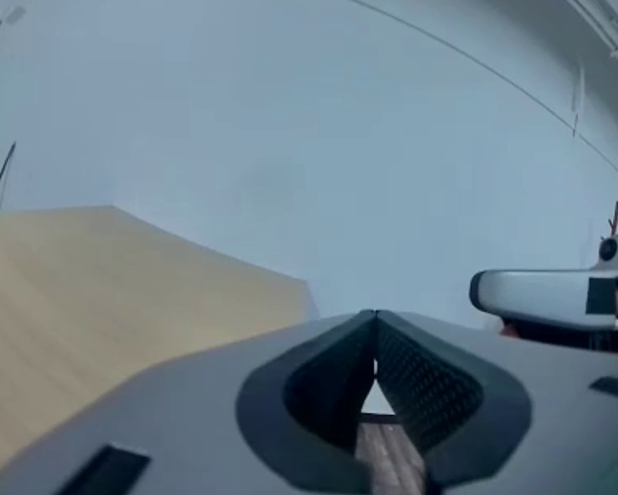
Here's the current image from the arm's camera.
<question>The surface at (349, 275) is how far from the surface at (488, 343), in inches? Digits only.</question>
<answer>39.9</answer>
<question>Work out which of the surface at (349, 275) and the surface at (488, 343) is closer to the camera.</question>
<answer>surface at (488, 343)</answer>
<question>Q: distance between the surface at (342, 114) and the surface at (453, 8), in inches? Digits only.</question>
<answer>36.5</answer>
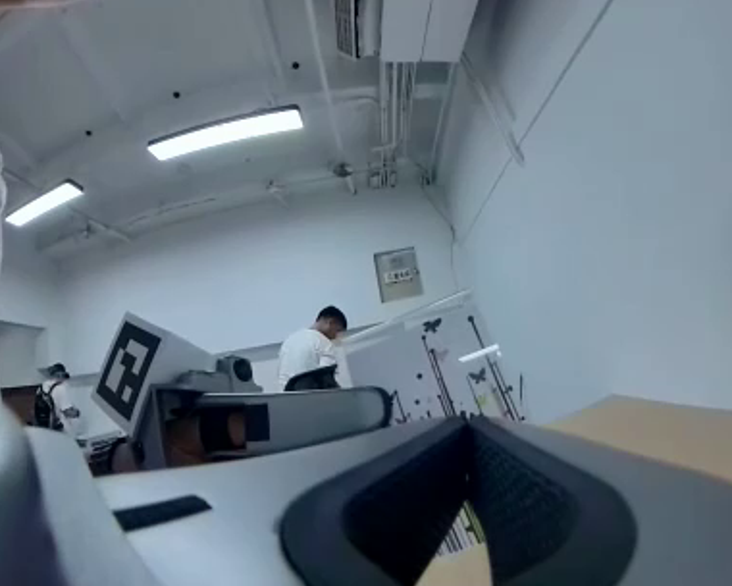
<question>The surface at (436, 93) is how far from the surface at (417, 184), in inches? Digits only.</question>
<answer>46.4</answer>
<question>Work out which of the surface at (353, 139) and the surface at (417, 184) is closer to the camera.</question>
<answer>surface at (353, 139)</answer>
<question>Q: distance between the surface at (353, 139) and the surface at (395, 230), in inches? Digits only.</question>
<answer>40.1</answer>
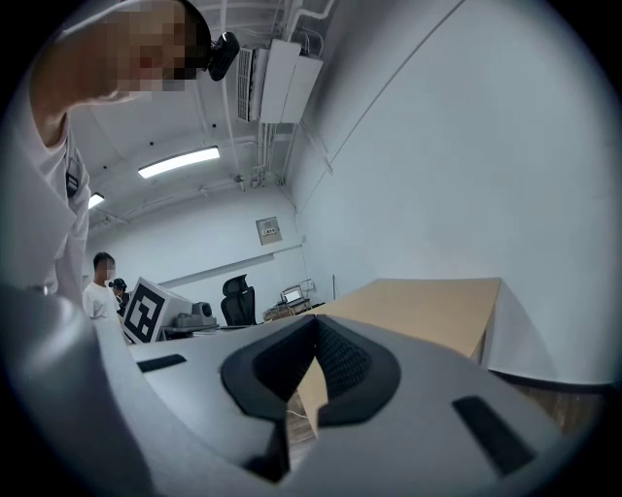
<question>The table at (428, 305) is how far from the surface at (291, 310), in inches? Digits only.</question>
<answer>88.3</answer>
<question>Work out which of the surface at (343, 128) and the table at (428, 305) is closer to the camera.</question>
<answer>table at (428, 305)</answer>
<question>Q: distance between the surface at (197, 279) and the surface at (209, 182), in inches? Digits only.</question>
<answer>75.0</answer>
